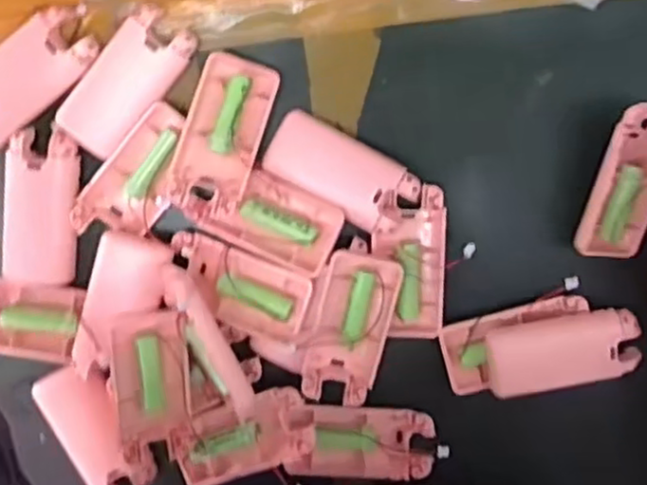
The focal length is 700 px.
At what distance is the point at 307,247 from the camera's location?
42.0 centimetres

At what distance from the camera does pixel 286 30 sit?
42.7 cm

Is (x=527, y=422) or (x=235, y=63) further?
(x=527, y=422)

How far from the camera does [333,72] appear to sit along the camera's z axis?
0.43 m

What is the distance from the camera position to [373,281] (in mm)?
423

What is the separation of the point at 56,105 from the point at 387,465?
30.8 cm

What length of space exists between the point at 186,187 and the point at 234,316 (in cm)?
8.6

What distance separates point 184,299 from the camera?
0.40 m

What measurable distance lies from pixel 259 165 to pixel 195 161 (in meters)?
0.04

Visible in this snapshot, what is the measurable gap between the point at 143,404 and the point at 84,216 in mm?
121

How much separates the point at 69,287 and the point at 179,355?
84 millimetres

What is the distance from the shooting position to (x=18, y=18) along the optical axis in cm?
43.0

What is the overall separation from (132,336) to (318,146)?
0.16m

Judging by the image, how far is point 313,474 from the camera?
1.508ft

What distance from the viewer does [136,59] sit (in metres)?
0.41

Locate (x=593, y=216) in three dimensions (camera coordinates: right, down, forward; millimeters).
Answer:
(161, -16, 414)

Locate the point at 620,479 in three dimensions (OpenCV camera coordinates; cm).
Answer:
(21.3, 16.8, 51.0)

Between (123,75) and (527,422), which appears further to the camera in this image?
(527,422)

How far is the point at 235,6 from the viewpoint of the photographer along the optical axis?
0.42 meters

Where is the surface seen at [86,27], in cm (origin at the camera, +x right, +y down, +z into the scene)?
(-14.6, -13.3, 42.5)
